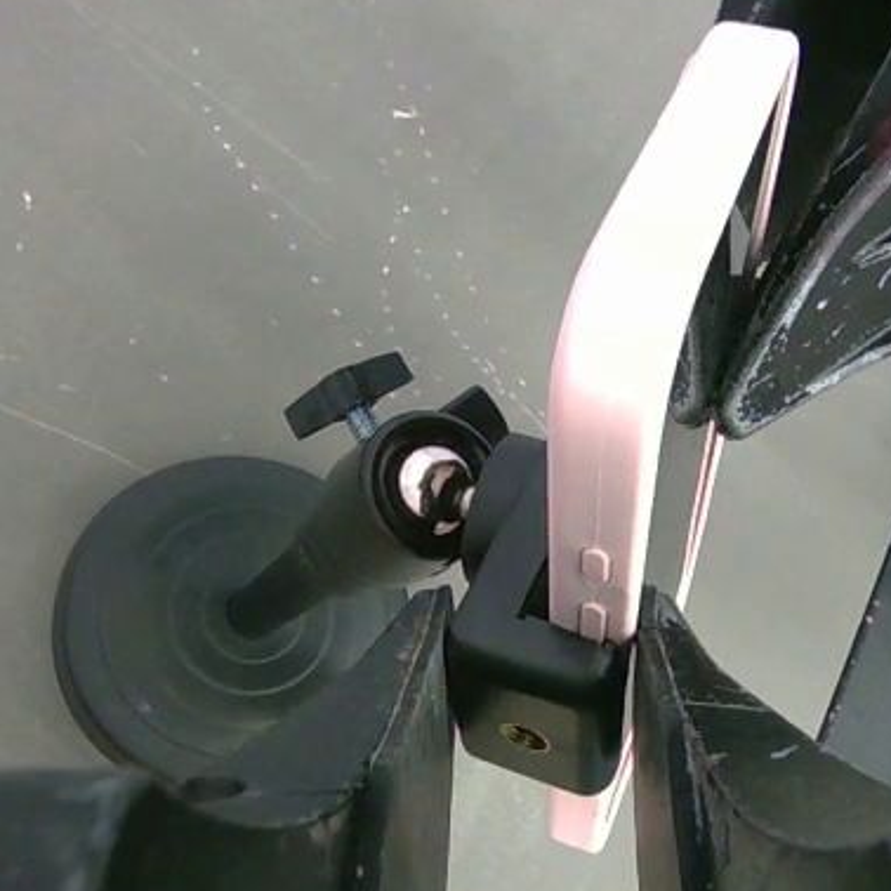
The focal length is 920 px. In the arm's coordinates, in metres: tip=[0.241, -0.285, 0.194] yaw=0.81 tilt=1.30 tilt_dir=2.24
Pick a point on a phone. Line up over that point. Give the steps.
Phone: at (628, 472)
Spot straight below the gripper: (305, 750)
Gap right in the picture ~ -0.017 m (as if seen from straight overhead; perspective puts the point's pixel right of the landing spot)
Gap up in the picture ~ -0.001 m
Picture right, in the arm's axes = (cos(yaw), sin(yaw)) = (cos(0.81), sin(0.81)) = (0.689, 0.724)
Picture up, in the arm's axes = (-sin(yaw), cos(yaw)) = (-0.724, 0.689)
Move = gap right * picture right + gap up * picture up = -0.017 * (0.689, 0.724) + (-0.001) * (-0.724, 0.689) = (-0.011, -0.013) m
Goal = tip + move = (0.241, -0.285) + (-0.011, -0.013) = (0.230, -0.298) m
Distance to move = sqrt((-0.011)**2 + (-0.013)**2) = 0.017 m
Lined up before the move (within 0.02 m)? 0.017 < 0.02, so yes
